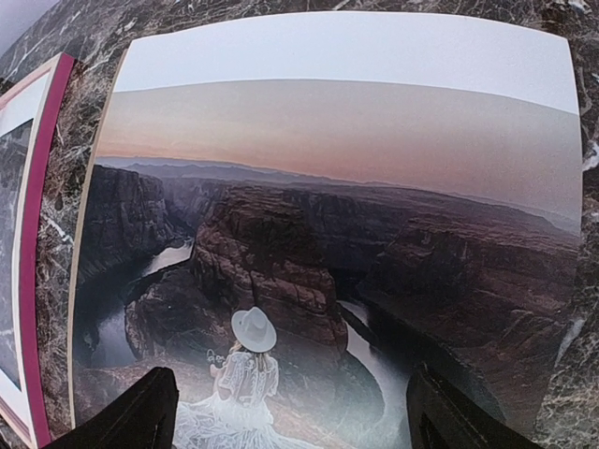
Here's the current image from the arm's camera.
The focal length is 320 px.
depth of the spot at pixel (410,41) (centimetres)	14.1
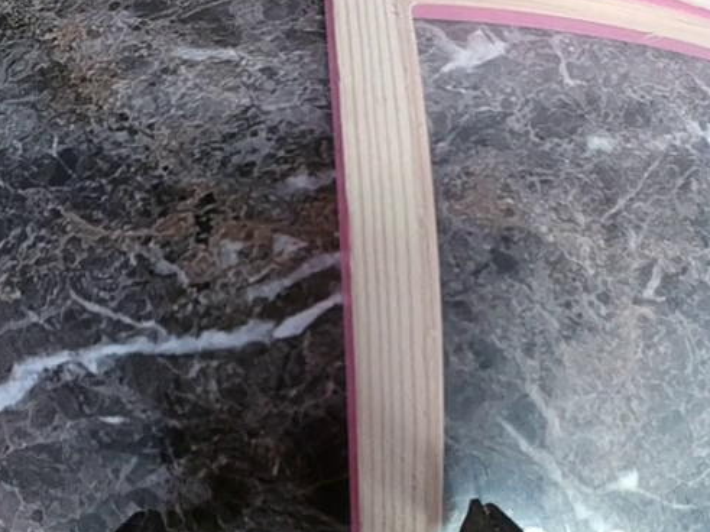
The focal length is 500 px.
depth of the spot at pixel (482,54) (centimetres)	11.8
